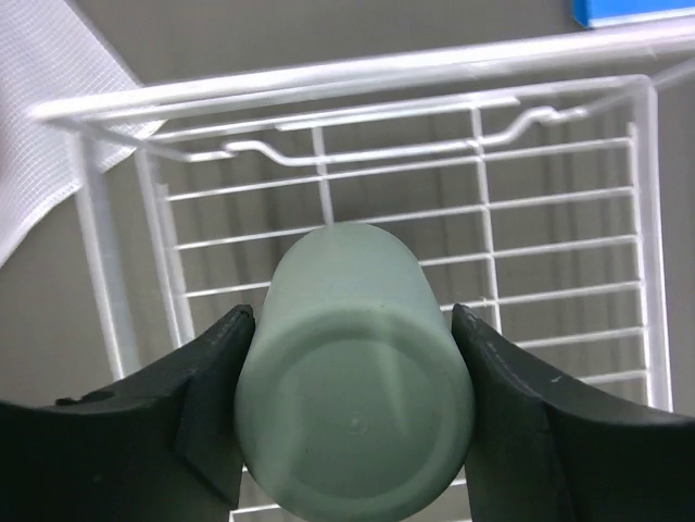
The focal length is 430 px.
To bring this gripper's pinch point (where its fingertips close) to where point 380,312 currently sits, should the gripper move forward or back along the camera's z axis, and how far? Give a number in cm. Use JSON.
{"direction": "back", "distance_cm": 4.8}

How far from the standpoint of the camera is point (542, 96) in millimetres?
260

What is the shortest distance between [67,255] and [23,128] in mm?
79

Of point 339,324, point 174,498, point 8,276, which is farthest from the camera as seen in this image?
point 8,276

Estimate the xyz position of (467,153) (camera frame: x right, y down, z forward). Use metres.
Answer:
(0.071, -0.067, 0.264)

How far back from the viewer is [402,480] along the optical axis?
0.10m

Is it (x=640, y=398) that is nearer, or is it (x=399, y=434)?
(x=399, y=434)

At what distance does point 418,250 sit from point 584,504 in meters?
0.22

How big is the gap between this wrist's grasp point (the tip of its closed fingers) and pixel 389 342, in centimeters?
4.8

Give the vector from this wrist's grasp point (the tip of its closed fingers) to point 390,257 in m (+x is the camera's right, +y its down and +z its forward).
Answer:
(0.013, -0.021, 0.007)

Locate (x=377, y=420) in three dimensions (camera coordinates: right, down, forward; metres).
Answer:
(0.006, 0.039, 0.103)

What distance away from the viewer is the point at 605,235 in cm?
27.3

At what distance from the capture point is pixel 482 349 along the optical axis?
0.334 feet

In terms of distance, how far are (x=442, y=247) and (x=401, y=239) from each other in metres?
0.03

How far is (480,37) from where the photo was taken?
256 millimetres

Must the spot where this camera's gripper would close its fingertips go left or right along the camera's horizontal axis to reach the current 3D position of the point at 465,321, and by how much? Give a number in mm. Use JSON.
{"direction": "right", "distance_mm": 32}

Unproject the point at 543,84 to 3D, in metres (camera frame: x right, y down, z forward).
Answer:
(0.118, -0.110, 0.260)

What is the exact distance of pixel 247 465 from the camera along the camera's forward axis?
10.8 cm

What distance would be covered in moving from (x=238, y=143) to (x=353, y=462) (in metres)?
0.19

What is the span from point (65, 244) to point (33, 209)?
27 mm

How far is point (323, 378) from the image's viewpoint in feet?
0.34

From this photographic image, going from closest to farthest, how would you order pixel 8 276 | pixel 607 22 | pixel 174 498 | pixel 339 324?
1. pixel 174 498
2. pixel 339 324
3. pixel 607 22
4. pixel 8 276

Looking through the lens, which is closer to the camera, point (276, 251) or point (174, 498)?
point (174, 498)

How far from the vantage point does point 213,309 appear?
0.27 meters

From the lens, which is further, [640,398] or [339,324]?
[640,398]

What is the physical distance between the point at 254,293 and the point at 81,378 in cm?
13.0

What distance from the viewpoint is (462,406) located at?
0.337 ft
